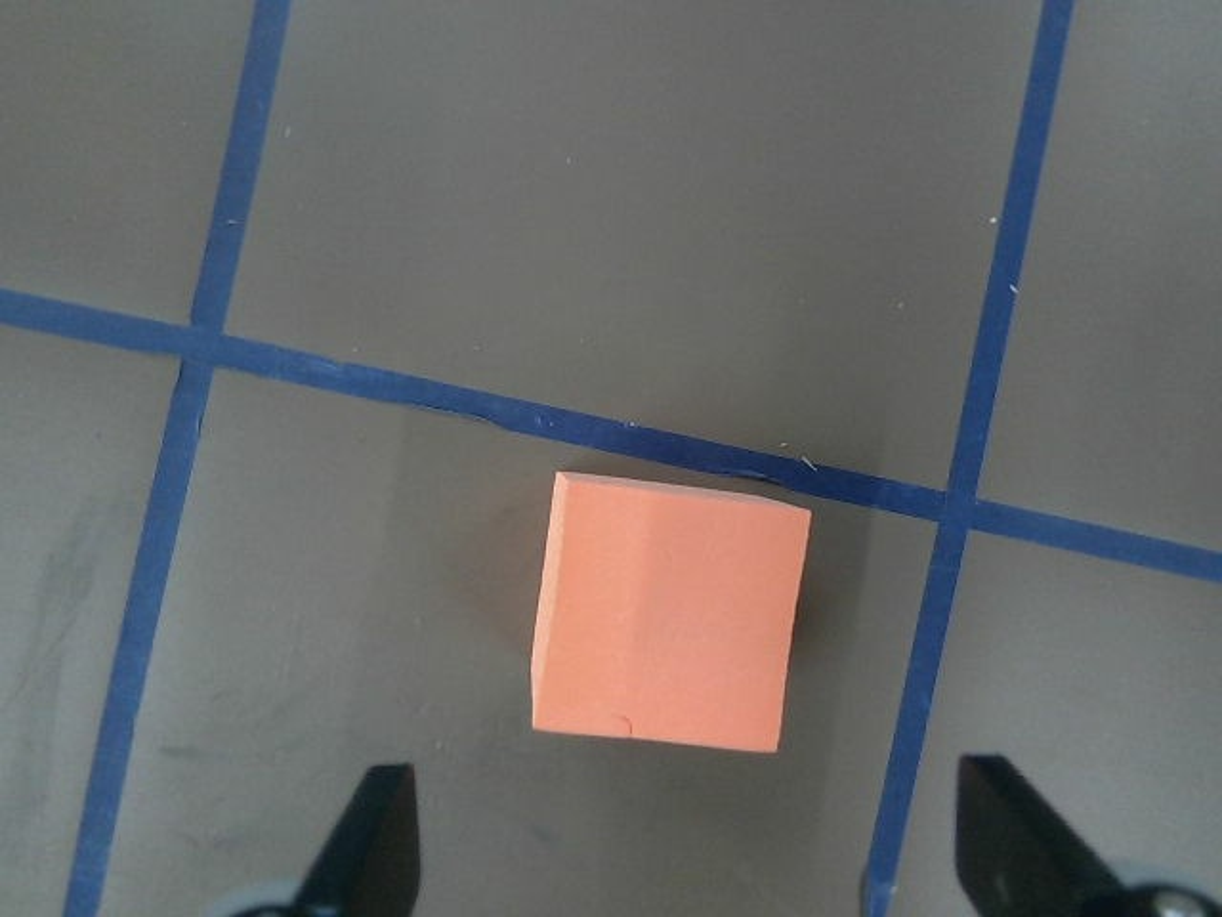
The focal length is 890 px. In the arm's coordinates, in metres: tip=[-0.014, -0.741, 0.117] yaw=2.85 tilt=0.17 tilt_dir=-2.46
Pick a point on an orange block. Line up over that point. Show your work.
Orange block: at (669, 612)
Where the gripper would land: (646, 712)
Error right in the picture ≈ 0.005 m
Error up in the picture ≈ 0.024 m
Picture right, in the arm's axes = (cos(yaw), sin(yaw)) = (cos(2.85), sin(2.85)) = (-0.958, 0.287)
Picture up, in the arm's axes = (-sin(yaw), cos(yaw)) = (-0.287, -0.958)
Move = error right × picture right + error up × picture up = 0.005 × (-0.958, 0.287) + 0.024 × (-0.287, -0.958) = (-0.012, -0.022) m
Target = tip + move = (-0.014, -0.741) + (-0.012, -0.022) = (-0.026, -0.763) m
Length of the move = √((-0.012)² + (-0.022)²) = 0.025 m
Lined up already (within 0.02 m)? 0.025 ≥ 0.02, so no
